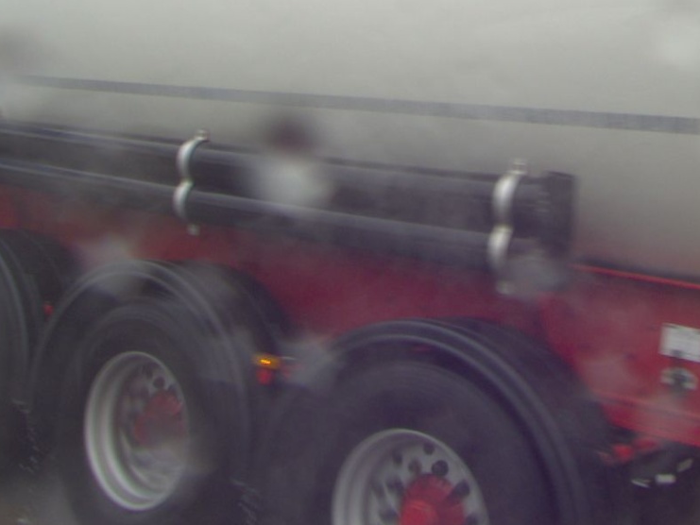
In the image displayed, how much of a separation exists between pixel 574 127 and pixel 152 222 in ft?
6.91

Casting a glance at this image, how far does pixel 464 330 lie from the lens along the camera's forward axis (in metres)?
3.34

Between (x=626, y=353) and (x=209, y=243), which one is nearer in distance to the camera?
(x=626, y=353)

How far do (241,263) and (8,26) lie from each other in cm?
159

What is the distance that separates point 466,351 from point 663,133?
1128 mm

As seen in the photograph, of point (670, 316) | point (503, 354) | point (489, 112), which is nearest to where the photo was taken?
point (670, 316)

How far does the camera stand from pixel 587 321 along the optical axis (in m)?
3.05

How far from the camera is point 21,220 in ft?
16.5

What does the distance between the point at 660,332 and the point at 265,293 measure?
1746 mm

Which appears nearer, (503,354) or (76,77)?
(503,354)

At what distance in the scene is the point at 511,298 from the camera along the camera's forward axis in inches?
128

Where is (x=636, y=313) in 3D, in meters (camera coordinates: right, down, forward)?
(0.91, 0.16, 2.86)

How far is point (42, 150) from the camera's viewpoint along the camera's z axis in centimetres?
447

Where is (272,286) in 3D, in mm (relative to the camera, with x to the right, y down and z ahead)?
(-303, 93, 3952)

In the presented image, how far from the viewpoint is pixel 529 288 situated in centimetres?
311

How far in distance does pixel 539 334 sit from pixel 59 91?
2.46 metres

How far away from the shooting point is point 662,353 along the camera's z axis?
2.93 meters

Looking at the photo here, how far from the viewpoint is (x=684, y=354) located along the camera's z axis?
2.82m

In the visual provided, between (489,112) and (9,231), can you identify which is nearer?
(489,112)

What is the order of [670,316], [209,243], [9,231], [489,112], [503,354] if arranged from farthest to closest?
1. [9,231]
2. [209,243]
3. [503,354]
4. [489,112]
5. [670,316]

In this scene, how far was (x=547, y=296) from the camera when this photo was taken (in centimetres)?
309

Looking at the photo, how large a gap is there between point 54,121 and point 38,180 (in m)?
0.29

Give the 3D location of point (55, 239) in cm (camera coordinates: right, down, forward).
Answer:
(-137, -11, 463)
